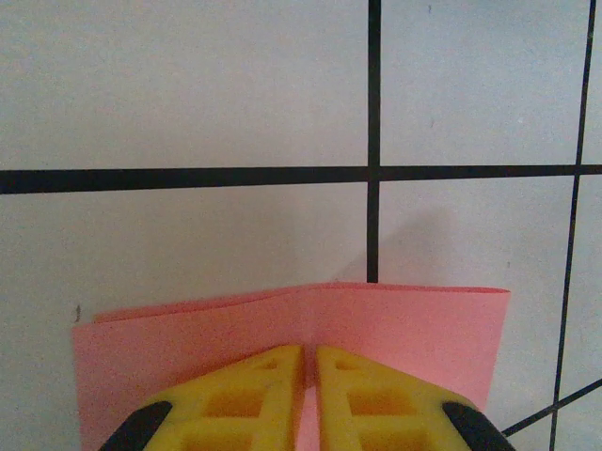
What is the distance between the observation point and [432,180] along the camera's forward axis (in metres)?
0.107

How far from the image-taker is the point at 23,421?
2.64 inches

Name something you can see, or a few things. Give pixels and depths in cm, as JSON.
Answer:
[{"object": "paper", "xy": [413, 329], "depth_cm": 10.4}]

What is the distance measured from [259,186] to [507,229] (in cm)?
9.2

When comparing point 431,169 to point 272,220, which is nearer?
point 272,220

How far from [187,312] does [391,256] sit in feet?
0.184

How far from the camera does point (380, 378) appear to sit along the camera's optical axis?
7.3 cm

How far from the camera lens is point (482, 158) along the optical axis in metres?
0.116

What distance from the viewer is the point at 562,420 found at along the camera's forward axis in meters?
0.161

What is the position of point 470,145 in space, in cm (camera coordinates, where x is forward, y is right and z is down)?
(11.2, 5.2, -2.5)

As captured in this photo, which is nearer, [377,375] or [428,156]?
[377,375]

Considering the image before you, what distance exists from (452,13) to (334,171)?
0.058m

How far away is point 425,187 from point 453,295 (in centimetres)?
3.2

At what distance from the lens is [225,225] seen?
3.15 inches

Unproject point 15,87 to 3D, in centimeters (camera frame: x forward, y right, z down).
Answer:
(6.1, -4.7, -2.3)

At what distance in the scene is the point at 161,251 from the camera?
0.075m

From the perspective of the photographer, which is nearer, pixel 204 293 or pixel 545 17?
pixel 204 293

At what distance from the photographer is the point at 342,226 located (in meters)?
0.094
